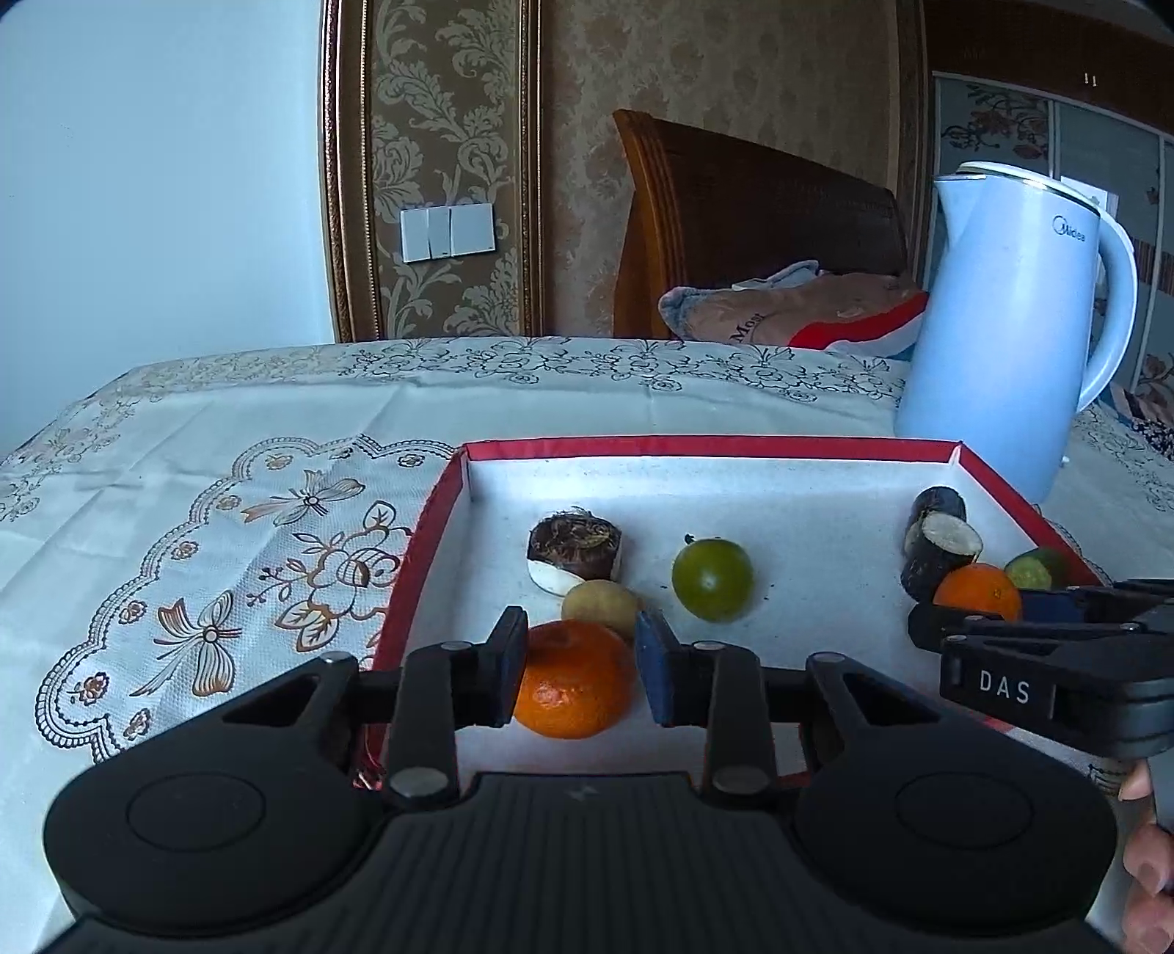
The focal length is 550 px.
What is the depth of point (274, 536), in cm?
26.4
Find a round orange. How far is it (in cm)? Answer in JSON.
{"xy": [580, 671], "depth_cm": 15.8}
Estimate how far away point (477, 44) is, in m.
0.708
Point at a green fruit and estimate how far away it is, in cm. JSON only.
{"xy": [711, 571], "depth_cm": 21.1}
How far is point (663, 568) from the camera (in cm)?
25.2
